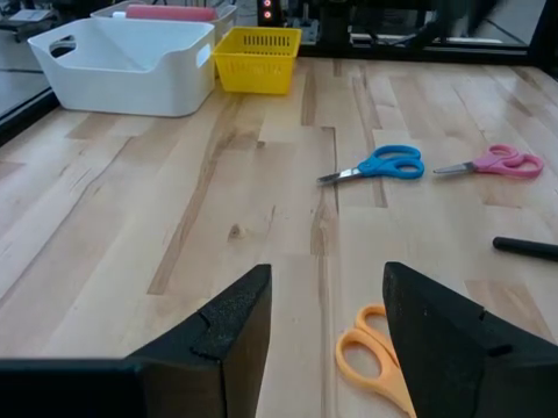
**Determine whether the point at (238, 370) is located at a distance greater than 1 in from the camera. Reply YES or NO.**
YES.

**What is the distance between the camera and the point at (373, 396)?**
Approx. 19.7 cm.

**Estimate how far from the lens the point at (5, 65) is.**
Approx. 322.1 cm.

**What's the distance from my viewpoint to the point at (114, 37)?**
Approx. 56.3 cm.

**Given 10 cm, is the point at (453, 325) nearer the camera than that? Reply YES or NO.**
YES.

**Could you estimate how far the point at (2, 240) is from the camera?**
Approx. 30.2 cm.

